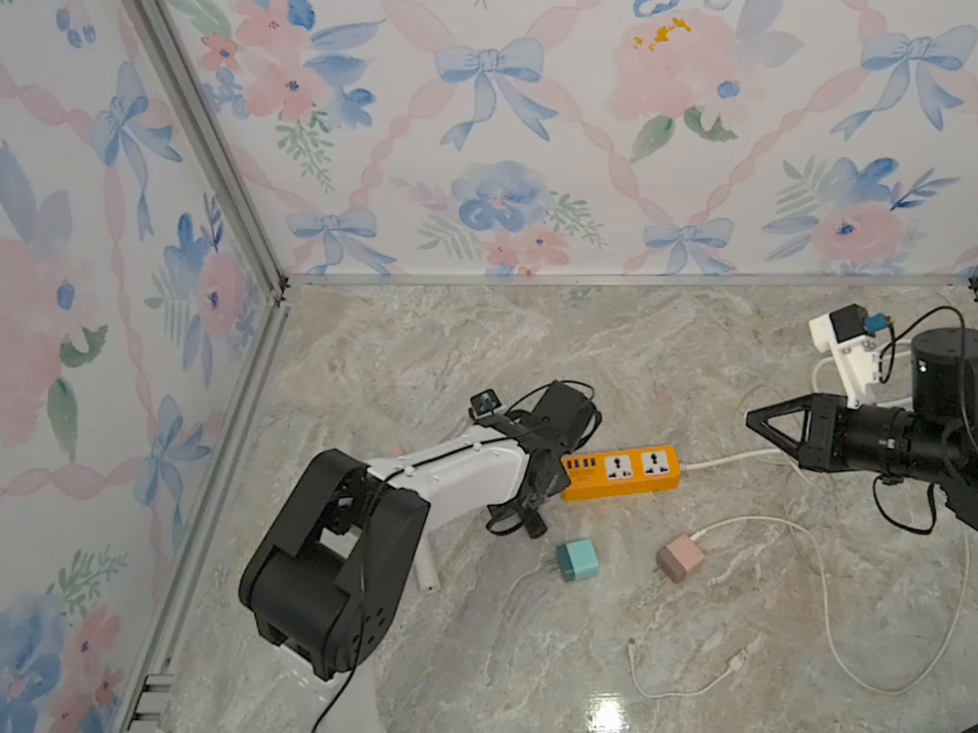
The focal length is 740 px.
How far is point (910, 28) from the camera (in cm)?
94.6
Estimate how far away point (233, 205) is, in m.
1.113
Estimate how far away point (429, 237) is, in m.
1.205
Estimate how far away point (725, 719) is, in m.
0.820
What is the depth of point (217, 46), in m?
0.956
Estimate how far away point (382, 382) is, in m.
1.099
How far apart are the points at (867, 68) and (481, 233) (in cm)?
61.0
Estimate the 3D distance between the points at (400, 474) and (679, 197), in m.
0.737
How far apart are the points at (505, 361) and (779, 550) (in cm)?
47.7
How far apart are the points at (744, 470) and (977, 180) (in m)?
0.569
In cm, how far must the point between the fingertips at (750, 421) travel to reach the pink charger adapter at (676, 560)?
26.4
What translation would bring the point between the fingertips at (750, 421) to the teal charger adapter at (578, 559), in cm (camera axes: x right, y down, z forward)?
-16.9, 18.4, 18.6
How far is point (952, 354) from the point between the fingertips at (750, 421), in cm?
21.2
